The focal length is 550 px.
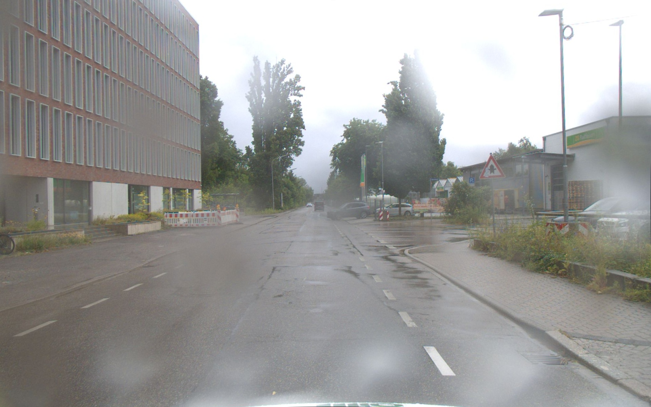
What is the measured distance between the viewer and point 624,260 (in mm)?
9733

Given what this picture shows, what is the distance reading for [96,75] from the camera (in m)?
37.0

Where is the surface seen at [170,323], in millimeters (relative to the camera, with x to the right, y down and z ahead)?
(-2147, 1577, 7347)

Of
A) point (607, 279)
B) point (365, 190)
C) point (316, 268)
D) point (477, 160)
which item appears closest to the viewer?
point (607, 279)

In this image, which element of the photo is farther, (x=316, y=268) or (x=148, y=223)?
(x=148, y=223)

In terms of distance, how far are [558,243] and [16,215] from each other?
94.6ft

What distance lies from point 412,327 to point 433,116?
138ft

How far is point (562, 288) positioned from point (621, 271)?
1.00m

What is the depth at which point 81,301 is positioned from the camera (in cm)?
1051

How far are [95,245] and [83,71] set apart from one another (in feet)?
48.0

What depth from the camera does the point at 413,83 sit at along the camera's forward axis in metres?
47.3

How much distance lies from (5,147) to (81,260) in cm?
1195

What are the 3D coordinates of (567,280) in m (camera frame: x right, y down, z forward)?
(4.47, 1.44, 10.33)

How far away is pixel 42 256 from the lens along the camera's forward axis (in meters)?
20.5

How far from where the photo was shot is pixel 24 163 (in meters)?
28.7

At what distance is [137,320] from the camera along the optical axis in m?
7.94

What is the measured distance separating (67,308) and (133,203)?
35.9 m

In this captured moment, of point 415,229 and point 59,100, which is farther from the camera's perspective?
point 415,229

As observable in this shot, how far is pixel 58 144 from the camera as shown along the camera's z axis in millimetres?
32216

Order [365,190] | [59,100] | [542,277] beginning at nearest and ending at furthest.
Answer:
[542,277] → [59,100] → [365,190]

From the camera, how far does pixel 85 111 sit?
116 ft

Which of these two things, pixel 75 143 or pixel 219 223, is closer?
pixel 75 143

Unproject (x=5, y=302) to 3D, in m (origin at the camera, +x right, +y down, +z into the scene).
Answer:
(-6.15, 1.84, 10.34)
